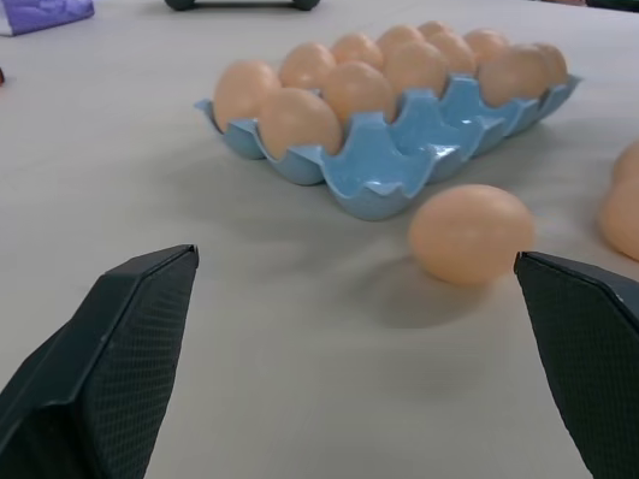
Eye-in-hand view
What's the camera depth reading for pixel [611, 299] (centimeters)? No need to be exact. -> 7 cm.
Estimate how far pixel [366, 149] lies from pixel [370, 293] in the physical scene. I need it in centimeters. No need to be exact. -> 8 cm.
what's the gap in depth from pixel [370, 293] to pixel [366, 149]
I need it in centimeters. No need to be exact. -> 5 cm.
